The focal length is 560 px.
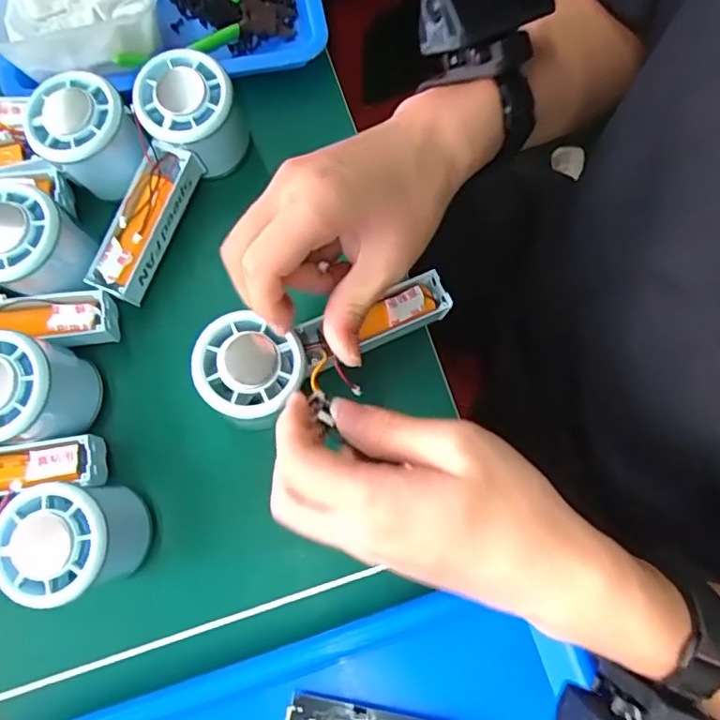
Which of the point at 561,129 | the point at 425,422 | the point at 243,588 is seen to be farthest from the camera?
the point at 561,129

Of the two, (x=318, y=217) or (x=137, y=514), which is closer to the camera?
(x=318, y=217)

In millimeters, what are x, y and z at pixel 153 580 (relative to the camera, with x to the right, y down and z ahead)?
(-118, 126, 320)

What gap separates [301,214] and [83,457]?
7.34 inches

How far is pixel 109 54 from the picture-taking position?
35.6 centimetres

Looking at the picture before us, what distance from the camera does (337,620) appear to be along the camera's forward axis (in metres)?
0.32

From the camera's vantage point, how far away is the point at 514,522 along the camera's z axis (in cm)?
22.2

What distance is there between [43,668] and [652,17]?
1.630ft

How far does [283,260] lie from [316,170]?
0.04 m

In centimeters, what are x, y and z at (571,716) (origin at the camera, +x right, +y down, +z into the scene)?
(9.2, 15.5, 24.3)

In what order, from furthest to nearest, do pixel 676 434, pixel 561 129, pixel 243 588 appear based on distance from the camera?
pixel 561 129 > pixel 243 588 > pixel 676 434

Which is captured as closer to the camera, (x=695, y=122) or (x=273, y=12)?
(x=695, y=122)

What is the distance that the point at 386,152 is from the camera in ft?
0.87

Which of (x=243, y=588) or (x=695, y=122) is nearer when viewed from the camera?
(x=695, y=122)

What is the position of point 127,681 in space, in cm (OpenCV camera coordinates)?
(-12.9, 17.8, 31.0)

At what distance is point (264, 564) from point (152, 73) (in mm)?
297

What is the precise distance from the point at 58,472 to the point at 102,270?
0.392ft

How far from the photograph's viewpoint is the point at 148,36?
349 millimetres

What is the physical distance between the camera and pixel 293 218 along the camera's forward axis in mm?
245

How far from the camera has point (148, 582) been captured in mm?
319

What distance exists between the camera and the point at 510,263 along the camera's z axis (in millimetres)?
459

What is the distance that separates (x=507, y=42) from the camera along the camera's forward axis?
11.02 inches

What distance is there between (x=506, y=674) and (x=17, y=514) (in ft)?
0.86
